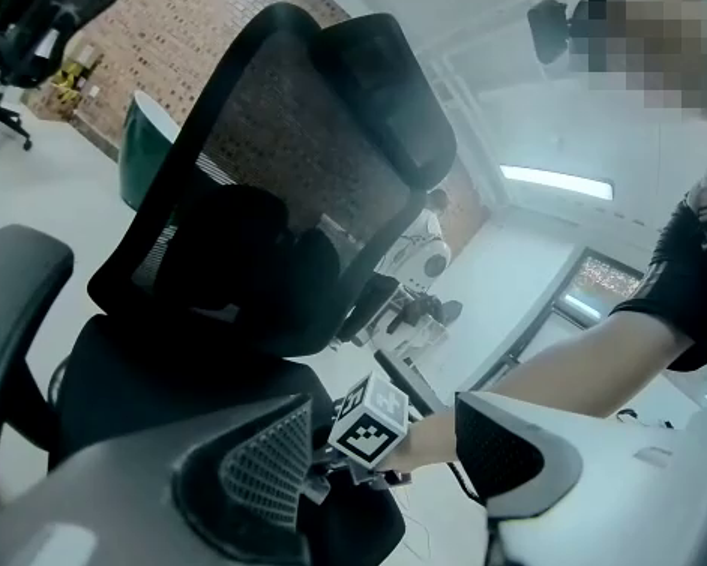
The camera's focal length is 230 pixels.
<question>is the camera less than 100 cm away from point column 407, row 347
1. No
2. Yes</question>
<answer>1. No</answer>
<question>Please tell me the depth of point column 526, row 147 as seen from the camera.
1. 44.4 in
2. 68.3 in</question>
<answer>2. 68.3 in</answer>
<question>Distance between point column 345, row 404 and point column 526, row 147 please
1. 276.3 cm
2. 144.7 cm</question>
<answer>1. 276.3 cm</answer>
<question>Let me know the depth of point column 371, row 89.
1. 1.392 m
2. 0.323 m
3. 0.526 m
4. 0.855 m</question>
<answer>2. 0.323 m</answer>
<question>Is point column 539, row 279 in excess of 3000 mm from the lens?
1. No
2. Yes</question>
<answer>1. No</answer>
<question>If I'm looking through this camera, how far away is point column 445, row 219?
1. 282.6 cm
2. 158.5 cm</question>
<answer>1. 282.6 cm</answer>
